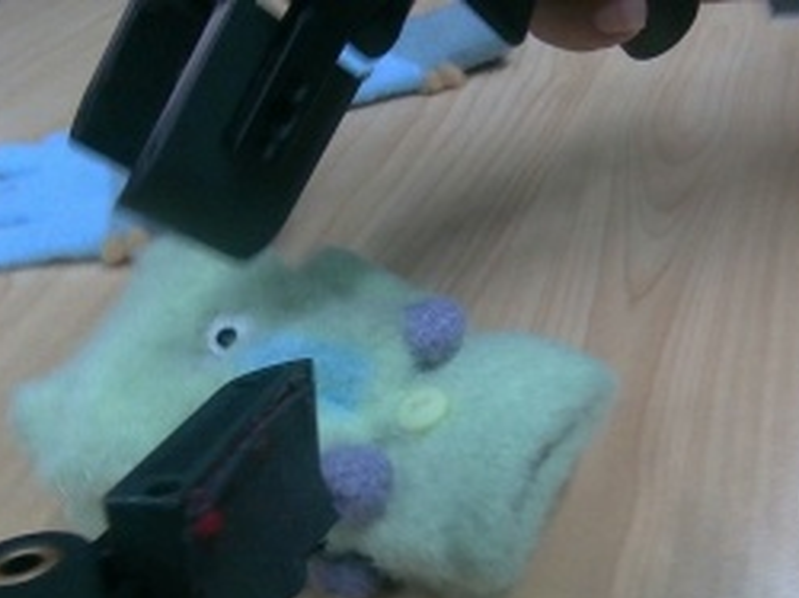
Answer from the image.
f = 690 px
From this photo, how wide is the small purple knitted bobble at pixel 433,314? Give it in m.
0.013m

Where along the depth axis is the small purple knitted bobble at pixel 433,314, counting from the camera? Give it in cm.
14.6cm

